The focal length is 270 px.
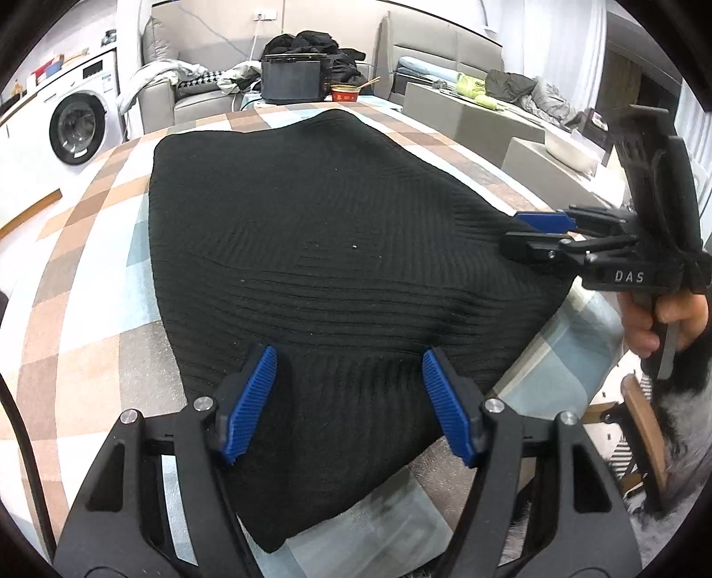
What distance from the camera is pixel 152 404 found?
0.116 m

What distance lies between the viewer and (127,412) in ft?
0.198

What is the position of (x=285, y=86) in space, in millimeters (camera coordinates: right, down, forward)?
(-263, -828, 951)

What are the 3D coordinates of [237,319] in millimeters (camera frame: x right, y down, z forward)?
(-60, 21, 142)

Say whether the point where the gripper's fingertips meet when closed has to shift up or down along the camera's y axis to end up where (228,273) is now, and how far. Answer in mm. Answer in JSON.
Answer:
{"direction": "up", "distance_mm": 39}

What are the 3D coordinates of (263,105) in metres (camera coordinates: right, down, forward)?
(-0.363, -0.760, 0.994)

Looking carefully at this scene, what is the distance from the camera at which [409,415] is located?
0.117 meters

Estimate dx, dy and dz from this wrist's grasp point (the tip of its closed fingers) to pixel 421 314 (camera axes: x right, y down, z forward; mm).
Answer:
(42, -15, 22)

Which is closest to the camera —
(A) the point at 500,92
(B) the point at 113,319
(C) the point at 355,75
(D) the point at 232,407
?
(D) the point at 232,407

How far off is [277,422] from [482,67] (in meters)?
4.886

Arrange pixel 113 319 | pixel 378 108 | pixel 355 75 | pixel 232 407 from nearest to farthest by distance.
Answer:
pixel 232 407 → pixel 113 319 → pixel 378 108 → pixel 355 75

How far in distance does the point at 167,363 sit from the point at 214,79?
2049 millimetres

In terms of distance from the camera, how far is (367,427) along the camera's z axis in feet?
0.370

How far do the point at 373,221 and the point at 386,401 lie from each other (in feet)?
0.447

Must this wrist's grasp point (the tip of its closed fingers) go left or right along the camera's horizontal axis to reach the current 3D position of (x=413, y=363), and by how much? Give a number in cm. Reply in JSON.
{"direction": "right", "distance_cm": 3.4}

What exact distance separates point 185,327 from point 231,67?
98.73 inches

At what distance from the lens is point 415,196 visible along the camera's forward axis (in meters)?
0.243

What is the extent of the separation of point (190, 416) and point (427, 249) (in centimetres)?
17.7

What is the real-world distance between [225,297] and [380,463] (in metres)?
0.121

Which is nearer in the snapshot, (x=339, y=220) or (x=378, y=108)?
(x=339, y=220)

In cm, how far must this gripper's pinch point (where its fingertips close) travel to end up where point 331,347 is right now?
1.1

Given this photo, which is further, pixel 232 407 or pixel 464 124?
pixel 464 124

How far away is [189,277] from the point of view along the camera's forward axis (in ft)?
0.515

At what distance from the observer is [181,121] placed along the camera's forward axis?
1298 mm

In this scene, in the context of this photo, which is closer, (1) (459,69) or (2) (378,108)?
(2) (378,108)

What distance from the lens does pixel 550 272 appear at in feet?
0.614

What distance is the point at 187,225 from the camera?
0.190 metres
